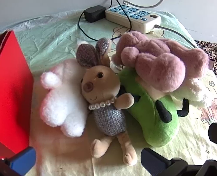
Please determine whether the black adapter @ (93, 14) is closer to the camera than the mauve plush @ (160, 62). Write 1 for yes and 0 for no.
Answer: 0
The surface at (93, 175) nearer to the lens than the white power strip @ (132, 16)? Write 1 for yes and 0 for no.
Answer: 1
Camera-to-surface at (51, 39) range in centimetres?
Answer: 44.0 cm
For this image, is the white fluffy toy @ (63, 99) less than 30 cm away from the camera? Write 1 for yes and 0 for no.
Answer: 1
camera to the brown rabbit @ (104, 97) distance pls
In centimetres, please.
Answer: 21.0 cm
